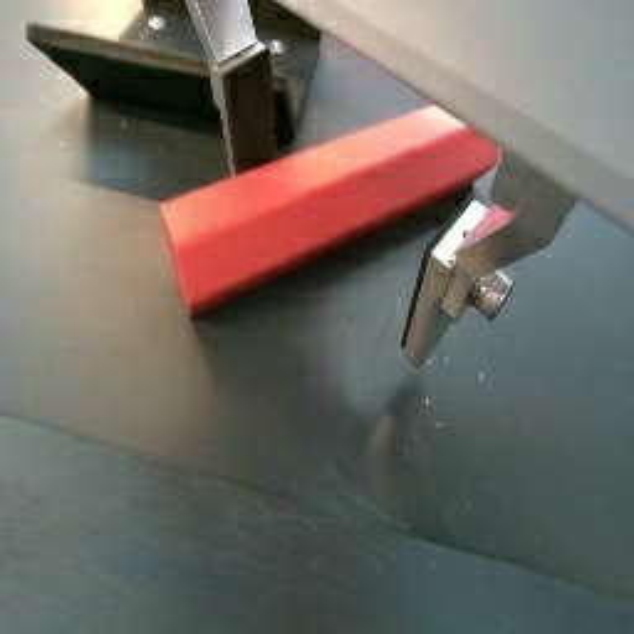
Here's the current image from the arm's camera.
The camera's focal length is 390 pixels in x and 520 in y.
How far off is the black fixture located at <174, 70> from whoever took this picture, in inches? about 6.6 in
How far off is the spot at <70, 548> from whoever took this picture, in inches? about 3.1 in
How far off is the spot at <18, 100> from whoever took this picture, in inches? about 8.2 in
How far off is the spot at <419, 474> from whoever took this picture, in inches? about 4.9 in
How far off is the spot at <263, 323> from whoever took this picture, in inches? about 5.9 in
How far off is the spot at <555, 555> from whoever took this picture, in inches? about 4.6 in
